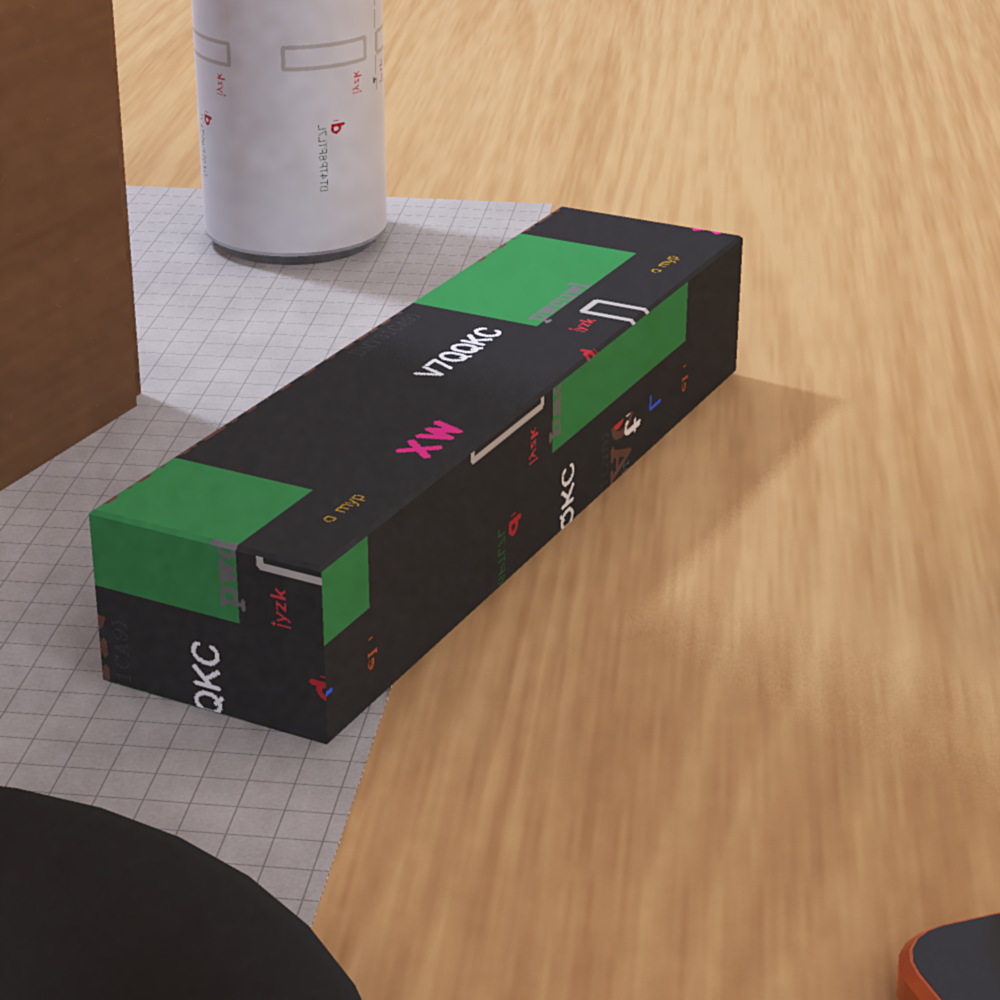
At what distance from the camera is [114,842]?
34.5cm

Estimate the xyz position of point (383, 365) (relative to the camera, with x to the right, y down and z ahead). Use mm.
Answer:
(-25, -28, 472)

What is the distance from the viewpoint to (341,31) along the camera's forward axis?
60.7cm

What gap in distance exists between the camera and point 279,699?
1.332 feet

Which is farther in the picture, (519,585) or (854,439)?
(854,439)

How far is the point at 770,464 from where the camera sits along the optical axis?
51.6cm

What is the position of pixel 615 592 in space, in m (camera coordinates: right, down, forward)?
(0.024, 0.019, 0.460)

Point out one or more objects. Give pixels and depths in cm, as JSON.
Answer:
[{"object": "box", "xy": [410, 472], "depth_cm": 42.4}]

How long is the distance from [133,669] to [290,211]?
233 millimetres

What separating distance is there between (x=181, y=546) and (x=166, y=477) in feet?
0.079

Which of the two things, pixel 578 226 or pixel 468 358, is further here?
pixel 578 226

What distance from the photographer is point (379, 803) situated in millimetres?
390

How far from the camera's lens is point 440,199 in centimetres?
68.9

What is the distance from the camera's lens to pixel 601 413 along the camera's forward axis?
490 millimetres

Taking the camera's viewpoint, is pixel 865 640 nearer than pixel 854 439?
Yes

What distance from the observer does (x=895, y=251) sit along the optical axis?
64.8 centimetres

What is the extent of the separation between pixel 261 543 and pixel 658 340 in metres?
0.145

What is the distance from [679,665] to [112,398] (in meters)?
0.172
